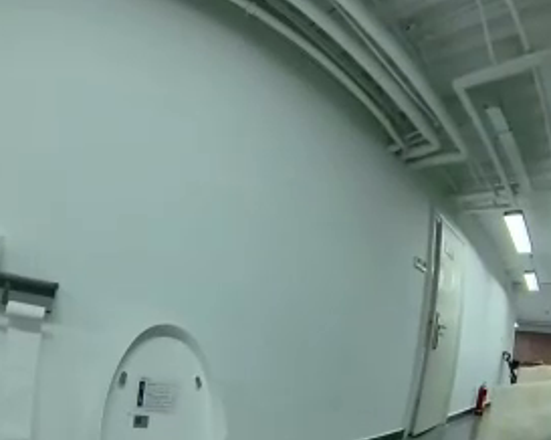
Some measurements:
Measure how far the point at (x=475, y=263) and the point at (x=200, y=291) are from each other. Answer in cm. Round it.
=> 360
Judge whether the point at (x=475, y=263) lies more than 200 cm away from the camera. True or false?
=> True.
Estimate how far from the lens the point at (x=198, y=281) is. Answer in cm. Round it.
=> 112
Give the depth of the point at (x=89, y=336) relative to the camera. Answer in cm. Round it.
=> 83
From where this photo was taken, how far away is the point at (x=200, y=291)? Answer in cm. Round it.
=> 112
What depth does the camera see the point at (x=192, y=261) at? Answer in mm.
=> 1127
